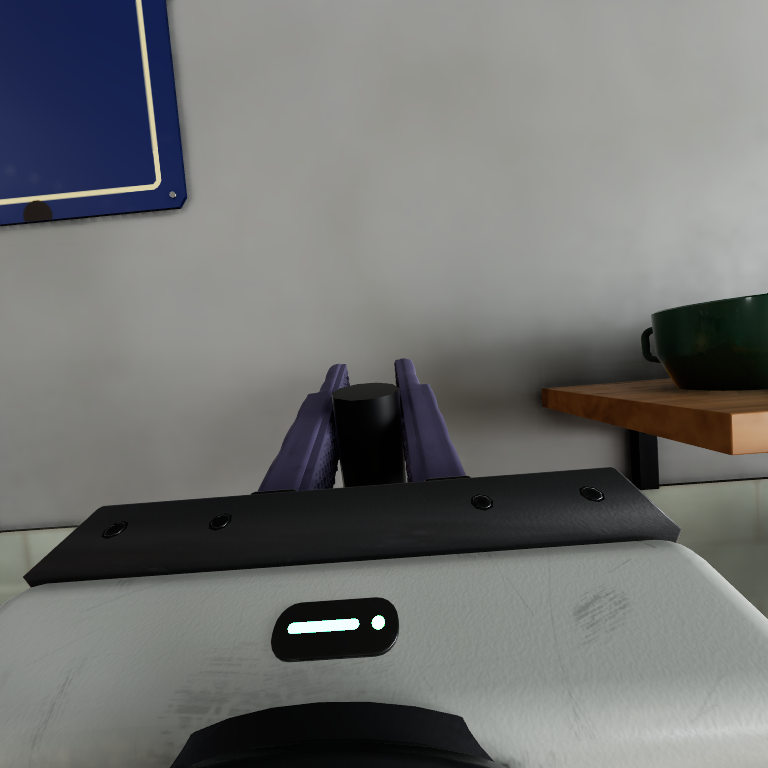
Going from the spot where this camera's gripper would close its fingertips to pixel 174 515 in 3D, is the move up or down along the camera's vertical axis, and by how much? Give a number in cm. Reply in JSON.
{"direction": "down", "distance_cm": 3.4}

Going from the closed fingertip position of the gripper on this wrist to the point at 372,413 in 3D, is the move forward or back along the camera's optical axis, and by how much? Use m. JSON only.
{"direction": "back", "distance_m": 0.081}

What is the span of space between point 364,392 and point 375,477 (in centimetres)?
3.6

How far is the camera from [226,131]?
37.7 centimetres

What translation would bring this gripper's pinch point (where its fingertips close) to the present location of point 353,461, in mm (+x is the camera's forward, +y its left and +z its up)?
(-75, 5, -36)

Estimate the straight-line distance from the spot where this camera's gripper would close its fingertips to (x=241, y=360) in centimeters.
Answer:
24.9

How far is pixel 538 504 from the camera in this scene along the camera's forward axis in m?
0.068

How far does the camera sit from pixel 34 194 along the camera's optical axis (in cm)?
38.1

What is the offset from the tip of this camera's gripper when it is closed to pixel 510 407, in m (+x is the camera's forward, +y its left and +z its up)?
(0.177, -0.162, -0.032)

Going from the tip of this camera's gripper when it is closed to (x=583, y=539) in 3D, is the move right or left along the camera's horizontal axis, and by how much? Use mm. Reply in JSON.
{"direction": "right", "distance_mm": 45}

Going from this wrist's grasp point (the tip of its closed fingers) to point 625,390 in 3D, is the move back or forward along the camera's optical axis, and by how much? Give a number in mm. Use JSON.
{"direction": "forward", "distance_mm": 79}

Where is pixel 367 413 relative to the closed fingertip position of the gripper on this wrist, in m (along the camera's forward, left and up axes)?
(-0.081, -0.001, -0.015)

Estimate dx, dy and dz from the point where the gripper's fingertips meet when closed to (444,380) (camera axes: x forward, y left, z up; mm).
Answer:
(177, -81, 1)

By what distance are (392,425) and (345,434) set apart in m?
0.020

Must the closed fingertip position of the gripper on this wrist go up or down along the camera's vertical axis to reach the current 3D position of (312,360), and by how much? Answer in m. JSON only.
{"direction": "up", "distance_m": 0.025}

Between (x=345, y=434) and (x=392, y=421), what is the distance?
20 mm

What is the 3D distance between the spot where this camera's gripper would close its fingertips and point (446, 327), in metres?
0.203

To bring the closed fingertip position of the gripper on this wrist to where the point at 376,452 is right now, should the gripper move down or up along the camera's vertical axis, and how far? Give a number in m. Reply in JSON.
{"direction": "down", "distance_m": 0.032}

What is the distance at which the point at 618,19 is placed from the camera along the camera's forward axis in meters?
0.360

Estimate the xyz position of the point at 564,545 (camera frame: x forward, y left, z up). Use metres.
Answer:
(0.061, -0.035, -0.031)
